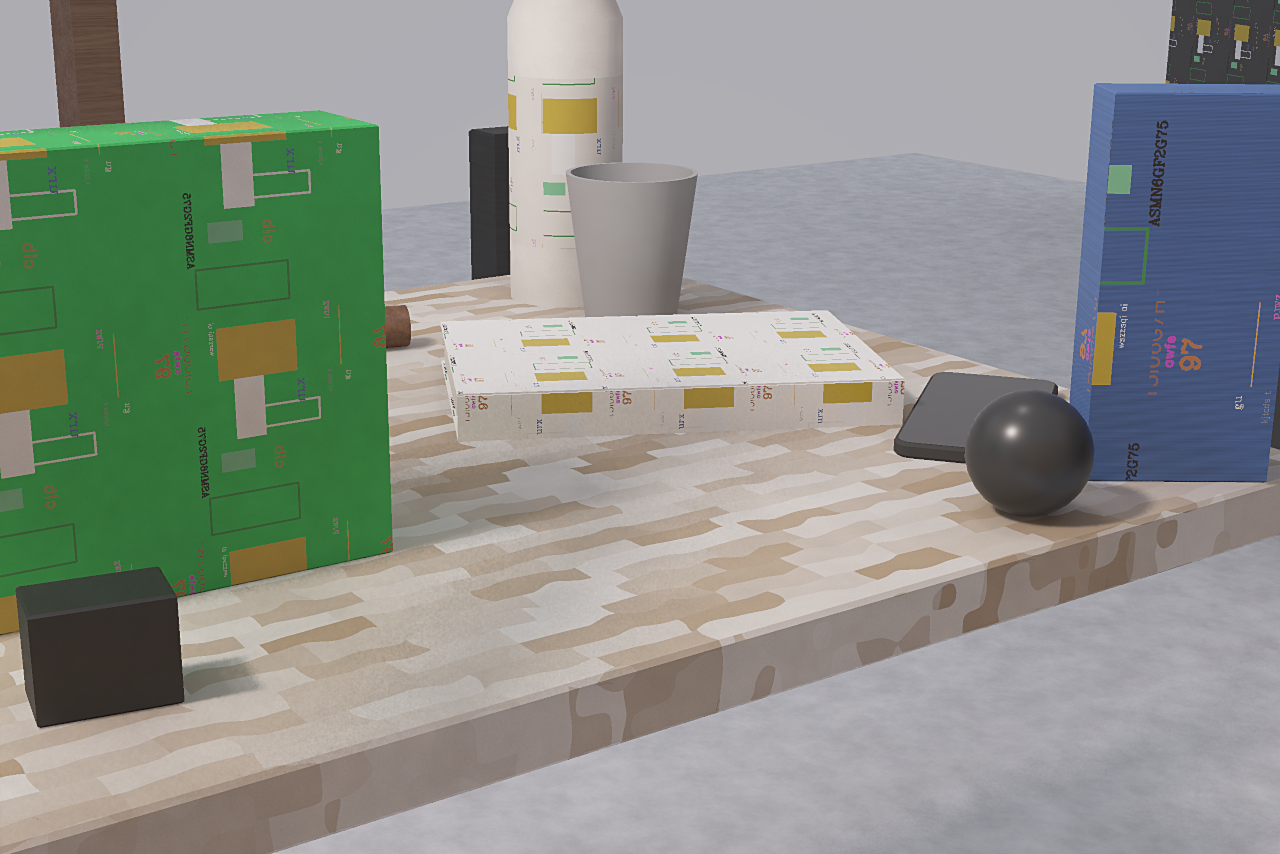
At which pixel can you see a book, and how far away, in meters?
[663, 375], 0.955 meters

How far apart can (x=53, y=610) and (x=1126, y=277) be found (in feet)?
1.633

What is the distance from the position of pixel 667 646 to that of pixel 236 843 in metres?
0.177

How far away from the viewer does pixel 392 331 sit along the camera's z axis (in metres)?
1.091

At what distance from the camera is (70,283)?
0.667 m

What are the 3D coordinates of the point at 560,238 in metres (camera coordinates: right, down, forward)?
(-0.052, -0.124, 1.201)

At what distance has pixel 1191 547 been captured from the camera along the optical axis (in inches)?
33.28

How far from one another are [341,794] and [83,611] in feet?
0.345

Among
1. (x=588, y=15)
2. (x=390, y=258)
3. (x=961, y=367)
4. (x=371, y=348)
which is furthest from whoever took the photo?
(x=390, y=258)

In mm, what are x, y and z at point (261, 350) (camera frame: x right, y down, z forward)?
(-148, -30, 716)

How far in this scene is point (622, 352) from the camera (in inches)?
39.41

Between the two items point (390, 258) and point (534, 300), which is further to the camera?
point (390, 258)

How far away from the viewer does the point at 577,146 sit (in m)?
1.185

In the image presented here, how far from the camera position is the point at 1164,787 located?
2.154 metres

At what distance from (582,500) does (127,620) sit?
27.0cm

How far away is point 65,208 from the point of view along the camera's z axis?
65.9 cm

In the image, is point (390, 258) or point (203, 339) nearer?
point (203, 339)

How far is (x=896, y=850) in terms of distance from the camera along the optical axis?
201.0 centimetres

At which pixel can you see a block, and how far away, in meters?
(100,645), 0.611 meters
